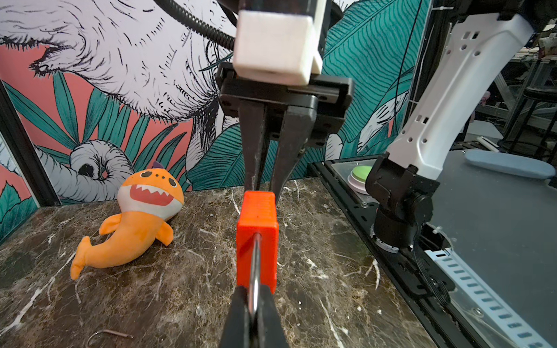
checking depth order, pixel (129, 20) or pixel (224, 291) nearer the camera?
pixel (224, 291)

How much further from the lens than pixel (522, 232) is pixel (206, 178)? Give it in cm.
16.5

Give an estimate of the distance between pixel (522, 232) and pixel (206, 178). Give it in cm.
67.8

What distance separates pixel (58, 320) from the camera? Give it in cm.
30.1

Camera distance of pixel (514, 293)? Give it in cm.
37.7

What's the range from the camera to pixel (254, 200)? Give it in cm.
13.4

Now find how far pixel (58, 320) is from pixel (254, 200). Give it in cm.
38.9

